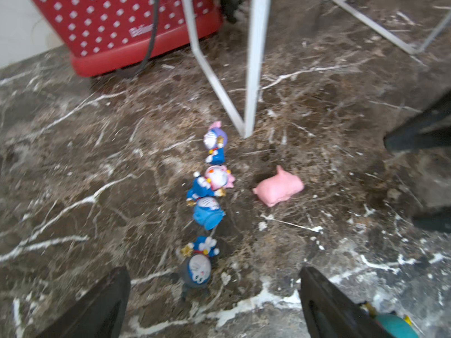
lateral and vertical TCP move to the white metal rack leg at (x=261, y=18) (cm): right 3, up 12
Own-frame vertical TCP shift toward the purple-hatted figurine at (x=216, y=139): up
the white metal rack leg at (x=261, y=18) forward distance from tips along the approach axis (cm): 10
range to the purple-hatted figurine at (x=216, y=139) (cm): 23
